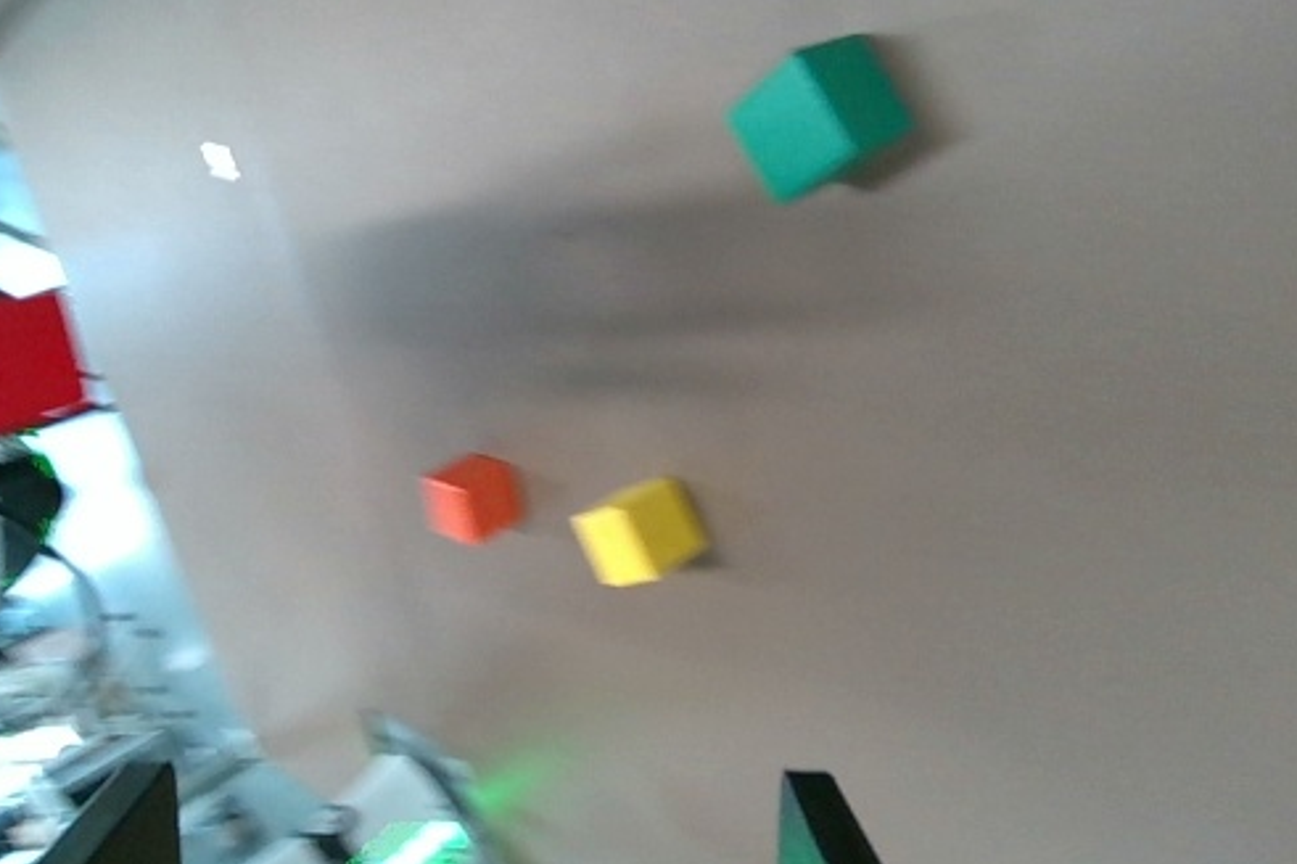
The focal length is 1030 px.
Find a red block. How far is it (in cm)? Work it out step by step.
Position in the image: (474, 498)
Edge pixels: (426, 509), (519, 490)
Size in pixels = √((519 − 426)² + (509 − 490)²) = 95 px
Physical size ≈ 7.4 cm
Distance from the camera = focal length × physical size ÷ size in pixels = 1030 × 7.4 ÷ 95 = 80.2 cm
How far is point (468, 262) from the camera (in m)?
0.720
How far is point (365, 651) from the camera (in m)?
1.141
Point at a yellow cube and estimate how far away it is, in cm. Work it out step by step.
Position in the image: (637, 535)
Edge pixels: (590, 558), (693, 509)
Size in pixels = √((693 − 590)² + (558 − 509)²) = 114 px
Physical size ≈ 7.2 cm
Distance from the camera = focal length × physical size ÷ size in pixels = 1030 × 7.2 ÷ 114 = 65.1 cm
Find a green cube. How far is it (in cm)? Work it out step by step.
Position in the image: (830, 107)
Edge pixels: (745, 152), (888, 78)
Size in pixels = √((888 − 745)² + (152 − 78)²) = 161 px
Physical size ≈ 6.7 cm
Distance from the camera = focal length × physical size ÷ size in pixels = 1030 × 6.7 ÷ 161 = 42.9 cm
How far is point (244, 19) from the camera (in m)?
0.819
